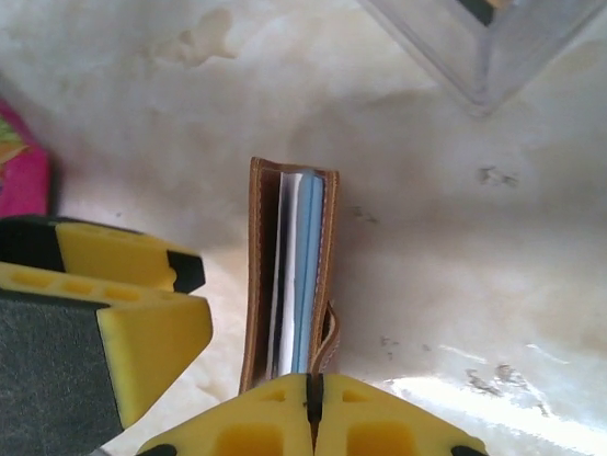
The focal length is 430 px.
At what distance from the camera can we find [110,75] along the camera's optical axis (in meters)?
0.280

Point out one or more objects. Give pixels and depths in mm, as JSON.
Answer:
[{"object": "holder", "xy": [291, 285], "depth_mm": 135}]

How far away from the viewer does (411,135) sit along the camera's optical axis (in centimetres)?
16.6

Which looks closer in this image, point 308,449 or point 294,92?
point 308,449

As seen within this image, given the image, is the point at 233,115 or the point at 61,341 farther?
the point at 233,115

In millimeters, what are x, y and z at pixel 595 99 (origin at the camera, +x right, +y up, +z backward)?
(91, 40, -131)

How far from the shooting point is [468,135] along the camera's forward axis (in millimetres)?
154

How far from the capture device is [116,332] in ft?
0.371

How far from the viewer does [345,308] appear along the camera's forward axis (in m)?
0.189

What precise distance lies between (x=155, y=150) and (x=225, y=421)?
8.53 inches

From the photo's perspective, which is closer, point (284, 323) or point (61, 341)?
point (61, 341)

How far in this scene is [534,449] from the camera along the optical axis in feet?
0.481

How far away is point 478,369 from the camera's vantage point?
0.157 metres

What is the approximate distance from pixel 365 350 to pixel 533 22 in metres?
0.137

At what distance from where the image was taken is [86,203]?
0.306 metres

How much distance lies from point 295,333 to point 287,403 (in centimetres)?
6.1

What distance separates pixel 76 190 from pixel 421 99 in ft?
0.846

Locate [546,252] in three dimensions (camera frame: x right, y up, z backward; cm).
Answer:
(8.1, -0.8, -14.1)
